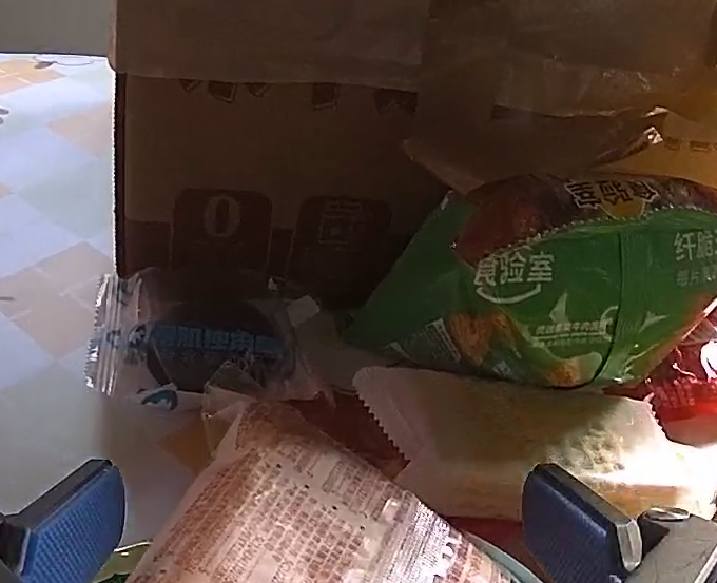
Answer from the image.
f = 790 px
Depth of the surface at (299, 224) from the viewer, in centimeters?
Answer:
28.9
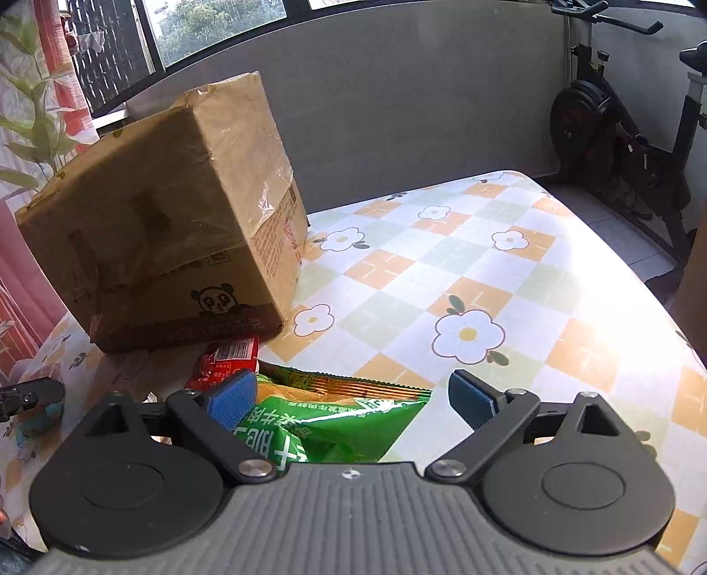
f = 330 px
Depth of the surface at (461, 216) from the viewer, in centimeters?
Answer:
38.6
